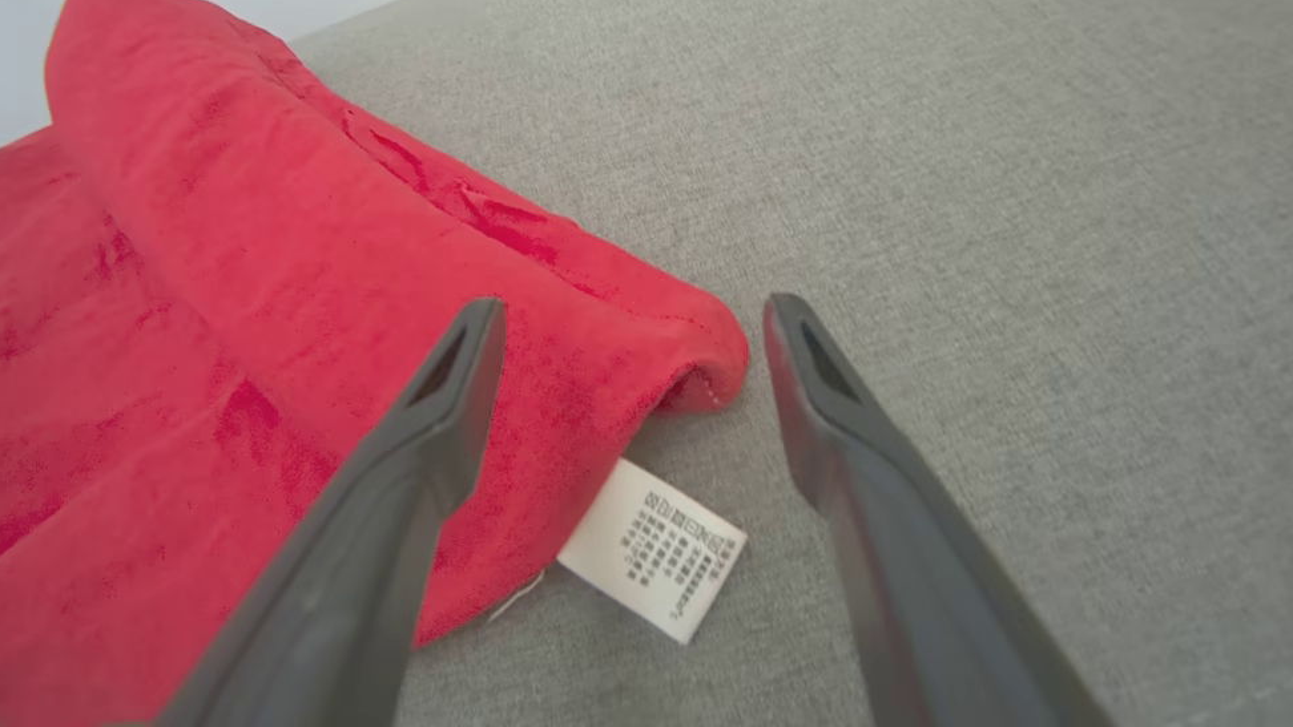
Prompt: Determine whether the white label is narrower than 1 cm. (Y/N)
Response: N

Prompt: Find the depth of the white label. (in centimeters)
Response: 13.7 cm.

